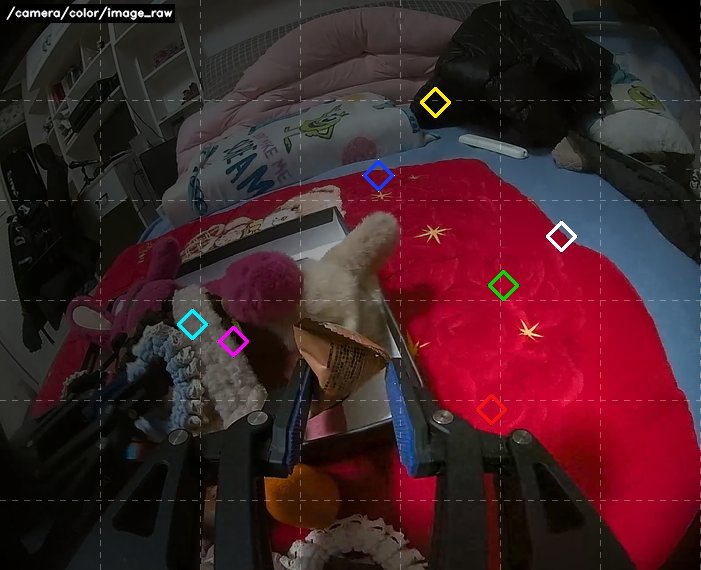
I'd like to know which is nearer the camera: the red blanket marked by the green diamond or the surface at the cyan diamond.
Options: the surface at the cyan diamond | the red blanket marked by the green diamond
the surface at the cyan diamond

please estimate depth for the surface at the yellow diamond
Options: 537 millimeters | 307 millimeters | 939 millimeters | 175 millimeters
537 millimeters

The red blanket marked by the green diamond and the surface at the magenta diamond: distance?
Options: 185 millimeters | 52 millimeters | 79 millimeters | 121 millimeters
185 millimeters

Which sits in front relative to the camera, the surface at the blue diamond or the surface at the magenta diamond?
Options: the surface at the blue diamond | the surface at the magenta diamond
the surface at the magenta diamond

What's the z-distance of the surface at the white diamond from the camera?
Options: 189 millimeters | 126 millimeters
189 millimeters

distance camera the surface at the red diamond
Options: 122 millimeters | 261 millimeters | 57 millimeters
122 millimeters

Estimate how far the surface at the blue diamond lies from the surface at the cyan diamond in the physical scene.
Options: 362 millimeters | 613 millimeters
362 millimeters

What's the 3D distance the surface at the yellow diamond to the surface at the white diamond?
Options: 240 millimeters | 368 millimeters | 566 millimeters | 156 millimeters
566 millimeters

